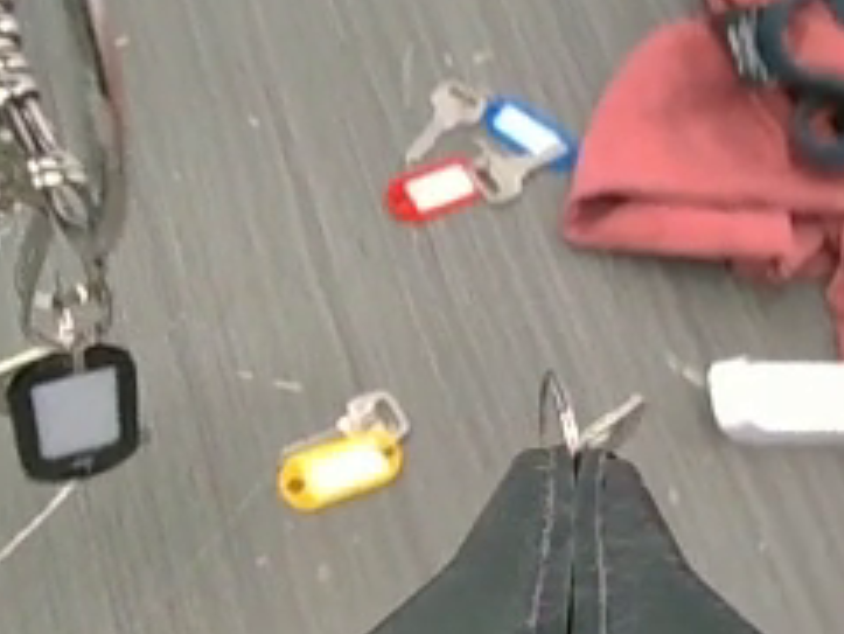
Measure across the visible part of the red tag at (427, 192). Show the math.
Actual size ~ 4.2 cm
Endpoints: (387, 206), (473, 177)
Size in pixels = sqrt((473 - 387)**2 + (206 - 177)**2) = 91 px
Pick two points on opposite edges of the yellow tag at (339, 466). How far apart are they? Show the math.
Actual size ~ 4.8 cm
Endpoints: (282, 486), (402, 446)
Size in pixels = sqrt((402 - 282)**2 + (486 - 446)**2) = 126 px
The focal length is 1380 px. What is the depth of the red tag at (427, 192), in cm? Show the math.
Distance from the camera = focal length * actual size / size in pixels = 1380 * 4.2 / 91 = 63.7 cm
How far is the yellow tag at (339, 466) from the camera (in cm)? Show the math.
Distance from the camera = focal length * actual size / size in pixels = 1380 * 4.8 / 126 = 52.6 cm
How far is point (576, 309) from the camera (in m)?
0.60
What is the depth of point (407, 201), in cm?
60.5
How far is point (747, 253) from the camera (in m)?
0.61
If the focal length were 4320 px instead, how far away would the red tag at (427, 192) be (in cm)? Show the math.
Distance from the camera = focal length * actual size / size in pixels = 4320 * 4.2 / 91 = 199.4 cm
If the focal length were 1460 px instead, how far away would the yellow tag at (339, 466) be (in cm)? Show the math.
Distance from the camera = focal length * actual size / size in pixels = 1460 * 4.8 / 126 = 55.6 cm
